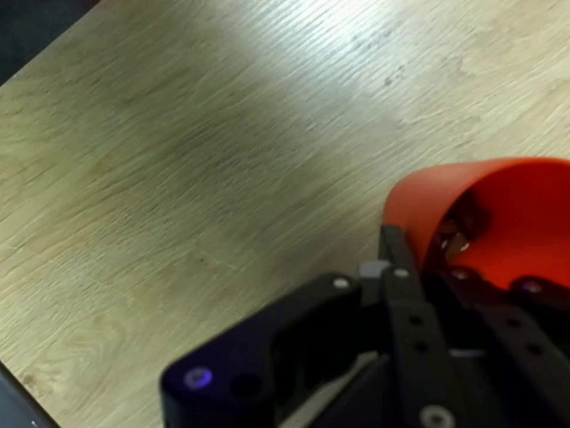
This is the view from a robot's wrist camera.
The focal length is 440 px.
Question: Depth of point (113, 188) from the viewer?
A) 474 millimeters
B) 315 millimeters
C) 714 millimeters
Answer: B

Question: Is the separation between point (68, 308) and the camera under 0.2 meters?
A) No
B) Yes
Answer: A

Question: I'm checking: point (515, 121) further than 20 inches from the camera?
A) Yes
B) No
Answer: B

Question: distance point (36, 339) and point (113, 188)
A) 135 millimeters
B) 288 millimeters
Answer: A

